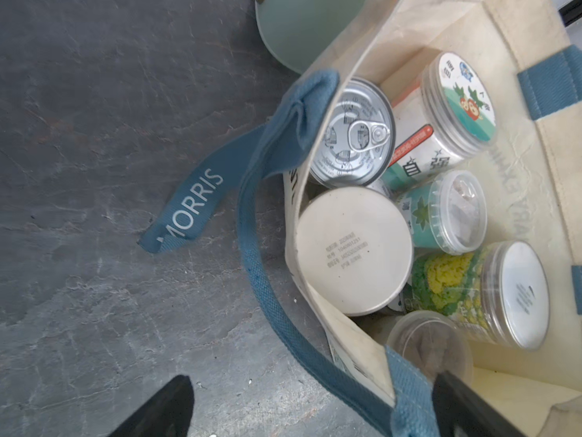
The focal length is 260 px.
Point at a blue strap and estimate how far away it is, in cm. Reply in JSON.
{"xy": [554, 82], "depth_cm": 20.2}
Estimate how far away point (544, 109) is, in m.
0.21
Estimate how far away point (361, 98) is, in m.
0.19
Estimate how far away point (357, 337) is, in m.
0.14
